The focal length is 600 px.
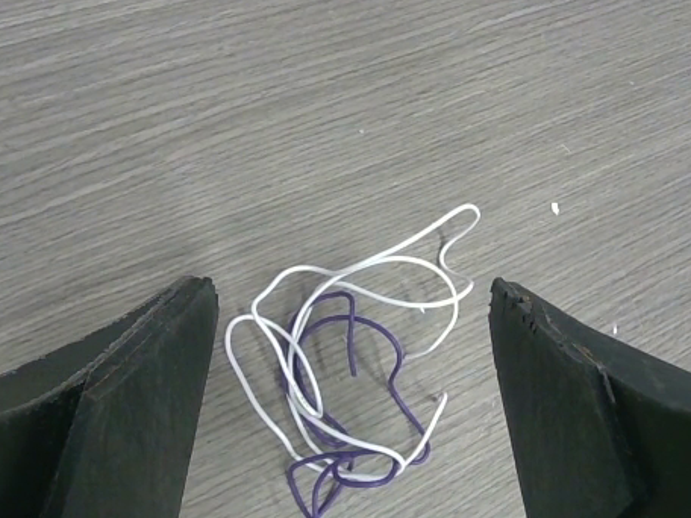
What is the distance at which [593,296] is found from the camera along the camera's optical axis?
26.6 centimetres

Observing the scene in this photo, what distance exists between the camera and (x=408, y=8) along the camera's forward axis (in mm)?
256

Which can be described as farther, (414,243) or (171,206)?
(414,243)

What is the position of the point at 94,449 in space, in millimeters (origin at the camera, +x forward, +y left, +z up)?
(84, 34, -26)

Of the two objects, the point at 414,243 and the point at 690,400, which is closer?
the point at 690,400

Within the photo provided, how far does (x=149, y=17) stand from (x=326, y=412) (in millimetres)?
166

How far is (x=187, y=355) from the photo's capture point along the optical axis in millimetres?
128

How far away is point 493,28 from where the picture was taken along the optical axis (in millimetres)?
267

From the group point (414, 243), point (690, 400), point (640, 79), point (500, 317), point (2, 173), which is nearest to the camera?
point (690, 400)

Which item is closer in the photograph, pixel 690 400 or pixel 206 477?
pixel 690 400

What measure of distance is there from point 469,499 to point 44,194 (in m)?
0.20

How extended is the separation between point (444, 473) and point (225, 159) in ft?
0.49

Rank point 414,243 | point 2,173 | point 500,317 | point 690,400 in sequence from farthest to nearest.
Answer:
point 414,243 → point 2,173 → point 500,317 → point 690,400

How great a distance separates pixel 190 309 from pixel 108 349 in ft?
0.10

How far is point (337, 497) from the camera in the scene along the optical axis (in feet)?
0.75

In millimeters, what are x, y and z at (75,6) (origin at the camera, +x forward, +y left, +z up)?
(220, 102, 95)

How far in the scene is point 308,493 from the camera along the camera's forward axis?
0.739ft

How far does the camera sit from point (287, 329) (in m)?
0.23

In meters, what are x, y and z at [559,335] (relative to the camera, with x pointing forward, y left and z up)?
(0.104, -0.038, -0.013)

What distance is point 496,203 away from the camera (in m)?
0.26

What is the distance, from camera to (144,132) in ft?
0.73

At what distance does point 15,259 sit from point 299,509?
13.4 centimetres

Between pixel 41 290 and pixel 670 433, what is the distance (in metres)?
0.20
